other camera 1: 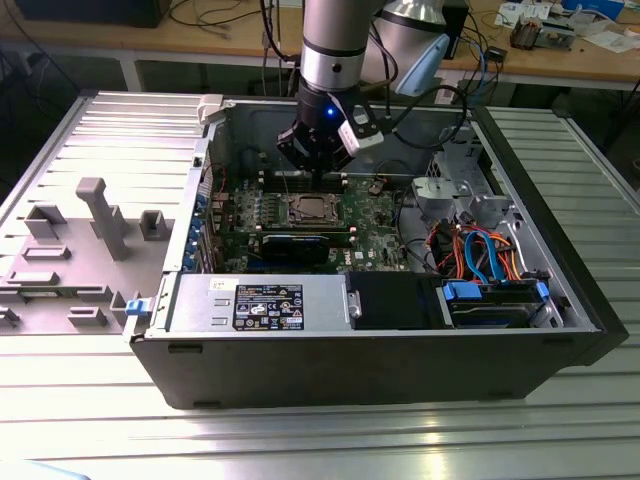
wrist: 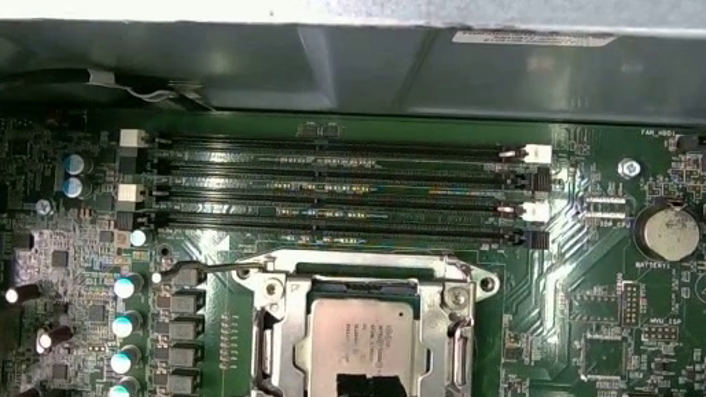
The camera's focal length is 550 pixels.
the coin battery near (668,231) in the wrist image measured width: 23 millimeters
